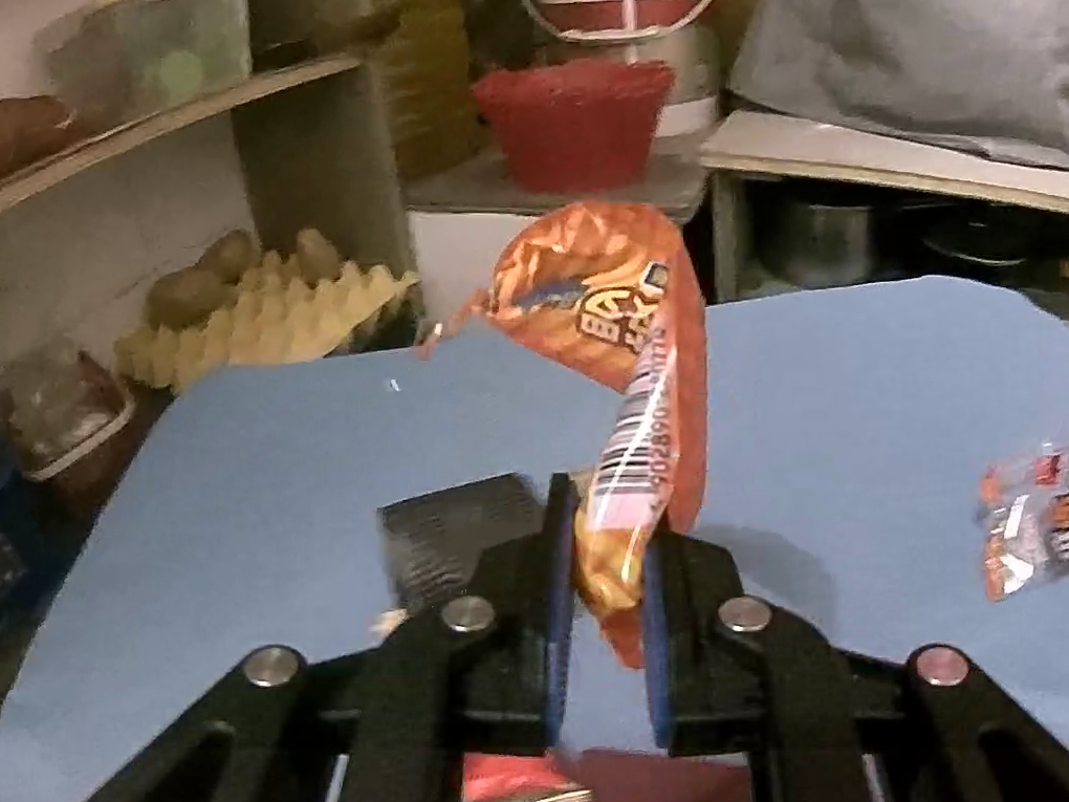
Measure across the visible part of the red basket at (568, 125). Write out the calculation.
True size ≈ 18.6 cm
Opposite edges: (492, 138), (659, 117)
Apparent size = √((659 − 492)² + (138 − 117)²) = 168 px
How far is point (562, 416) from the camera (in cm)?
40.9
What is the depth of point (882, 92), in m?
0.724
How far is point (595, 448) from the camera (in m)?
0.381
